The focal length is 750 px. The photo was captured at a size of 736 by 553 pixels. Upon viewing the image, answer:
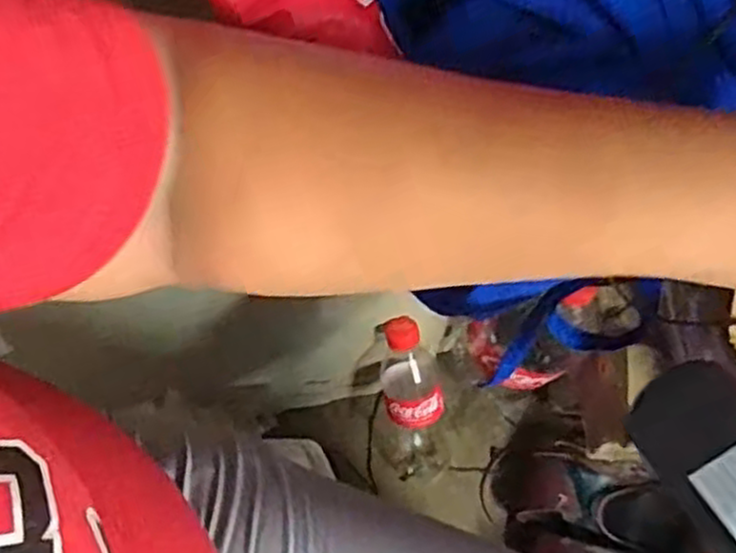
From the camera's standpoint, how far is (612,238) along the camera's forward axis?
232 mm

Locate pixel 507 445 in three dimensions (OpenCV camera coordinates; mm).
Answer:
(144, 174, 773)

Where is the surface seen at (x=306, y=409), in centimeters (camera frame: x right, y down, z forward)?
(-6.4, 13.9, 78.2)

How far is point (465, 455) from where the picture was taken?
77.4 centimetres

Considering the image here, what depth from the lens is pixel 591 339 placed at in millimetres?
453

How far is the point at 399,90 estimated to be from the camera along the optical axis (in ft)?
0.797

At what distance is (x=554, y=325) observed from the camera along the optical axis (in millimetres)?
454

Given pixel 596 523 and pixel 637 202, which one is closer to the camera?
pixel 637 202

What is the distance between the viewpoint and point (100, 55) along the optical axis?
0.210 meters

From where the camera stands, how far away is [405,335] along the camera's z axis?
64.1 centimetres

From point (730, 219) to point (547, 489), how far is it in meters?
0.543

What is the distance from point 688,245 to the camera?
22.5 cm

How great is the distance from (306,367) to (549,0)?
466 millimetres

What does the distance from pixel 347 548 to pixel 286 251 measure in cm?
15.6

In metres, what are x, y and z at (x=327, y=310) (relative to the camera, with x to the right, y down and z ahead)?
(-0.034, 0.028, 0.627)

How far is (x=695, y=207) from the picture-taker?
21.9 centimetres

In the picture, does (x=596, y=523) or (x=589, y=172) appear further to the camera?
(x=596, y=523)

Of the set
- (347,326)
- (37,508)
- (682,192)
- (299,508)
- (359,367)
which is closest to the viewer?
(37,508)

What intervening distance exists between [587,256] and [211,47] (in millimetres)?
139

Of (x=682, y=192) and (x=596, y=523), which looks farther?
(x=596, y=523)

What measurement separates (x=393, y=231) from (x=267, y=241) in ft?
0.138

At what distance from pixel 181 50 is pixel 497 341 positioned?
44.8 centimetres

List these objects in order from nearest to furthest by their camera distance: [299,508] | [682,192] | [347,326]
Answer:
1. [682,192]
2. [299,508]
3. [347,326]
